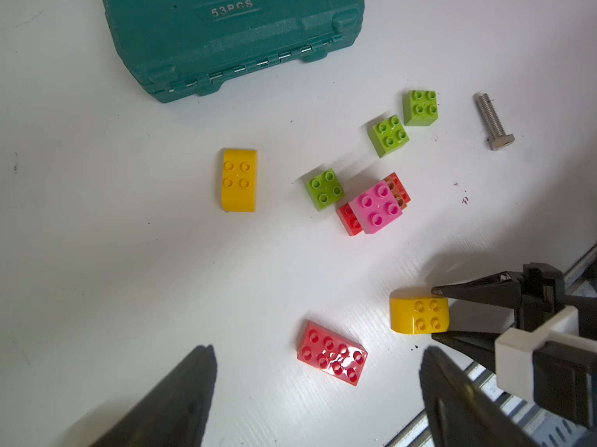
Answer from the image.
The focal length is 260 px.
Question: How far do I shift left or right to line up with the yellow brick at [239, 160], in mm? Number only. Use signs: + is right.
Answer: -80

Question: How far is the yellow brick at [239, 160] in front of your fingers, counting only the gripper's forward direction, in mm? Number only.
Answer: 196

